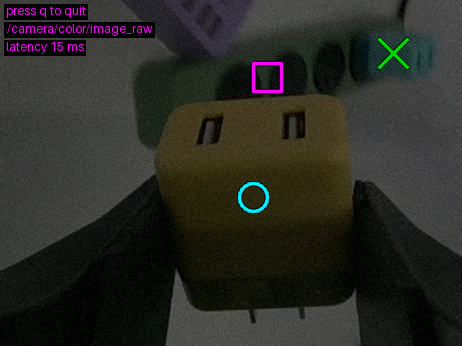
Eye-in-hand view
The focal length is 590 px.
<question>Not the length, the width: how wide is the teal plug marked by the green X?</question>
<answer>30mm</answer>
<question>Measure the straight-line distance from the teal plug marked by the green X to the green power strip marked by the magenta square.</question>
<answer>97mm</answer>
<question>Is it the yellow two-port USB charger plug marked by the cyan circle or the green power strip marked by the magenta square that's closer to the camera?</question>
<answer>The yellow two-port USB charger plug</answer>
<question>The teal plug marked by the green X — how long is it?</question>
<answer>57mm</answer>
